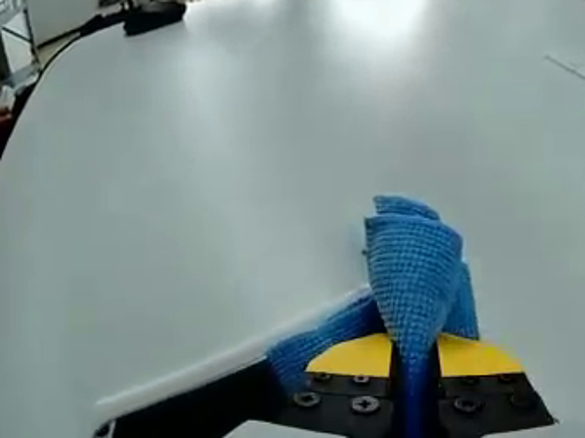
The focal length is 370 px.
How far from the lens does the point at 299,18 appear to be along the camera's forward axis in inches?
16.60

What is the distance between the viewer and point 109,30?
504 millimetres

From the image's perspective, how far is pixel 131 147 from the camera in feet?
0.814

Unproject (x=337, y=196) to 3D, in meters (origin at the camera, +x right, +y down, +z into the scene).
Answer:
(0.024, -0.012, 0.193)

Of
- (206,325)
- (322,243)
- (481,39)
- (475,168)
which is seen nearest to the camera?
(206,325)

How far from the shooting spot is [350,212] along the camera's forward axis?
0.604 feet

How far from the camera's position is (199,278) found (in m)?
0.167

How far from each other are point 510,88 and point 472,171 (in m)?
0.137

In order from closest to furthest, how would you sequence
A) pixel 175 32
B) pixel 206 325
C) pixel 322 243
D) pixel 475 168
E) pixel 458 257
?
pixel 458 257
pixel 206 325
pixel 322 243
pixel 475 168
pixel 175 32

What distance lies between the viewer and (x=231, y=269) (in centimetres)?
16.8

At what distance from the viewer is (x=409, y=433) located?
0.254 feet

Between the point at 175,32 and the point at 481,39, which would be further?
the point at 175,32

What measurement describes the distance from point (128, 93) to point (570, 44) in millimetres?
543

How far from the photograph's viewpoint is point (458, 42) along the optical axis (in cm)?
34.2

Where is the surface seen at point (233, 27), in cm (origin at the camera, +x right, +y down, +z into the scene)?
(-8.8, -23.5, 41.9)

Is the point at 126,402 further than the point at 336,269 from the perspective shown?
No

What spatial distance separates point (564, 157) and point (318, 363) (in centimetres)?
21.6

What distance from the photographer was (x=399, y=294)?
0.348 feet

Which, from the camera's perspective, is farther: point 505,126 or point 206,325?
point 505,126

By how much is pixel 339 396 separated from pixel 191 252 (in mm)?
120

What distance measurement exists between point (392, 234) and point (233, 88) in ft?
0.741

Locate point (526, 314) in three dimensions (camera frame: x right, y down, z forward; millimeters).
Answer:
(95, 44, 129)

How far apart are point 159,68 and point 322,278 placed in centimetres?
29.9
